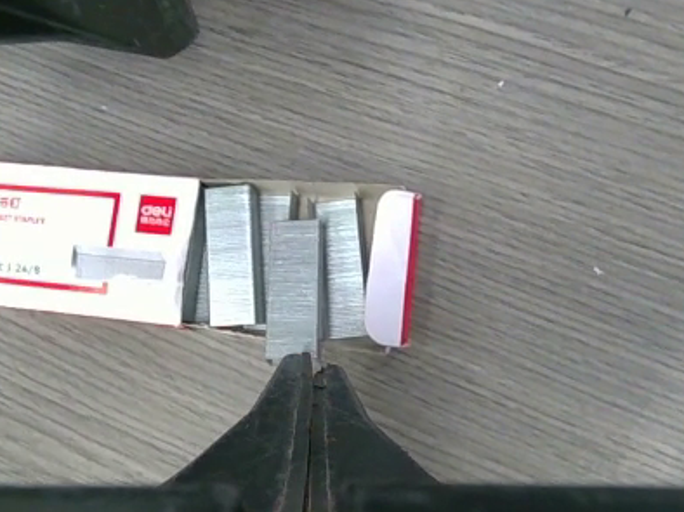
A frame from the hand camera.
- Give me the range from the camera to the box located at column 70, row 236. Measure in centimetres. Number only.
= 17.5
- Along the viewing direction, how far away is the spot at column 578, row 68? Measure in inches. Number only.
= 6.9
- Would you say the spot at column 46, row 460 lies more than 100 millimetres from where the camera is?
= Yes.
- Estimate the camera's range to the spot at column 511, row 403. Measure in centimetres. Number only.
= 16.6
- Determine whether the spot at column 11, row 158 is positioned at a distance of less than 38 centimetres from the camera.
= Yes.
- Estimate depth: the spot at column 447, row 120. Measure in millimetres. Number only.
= 178
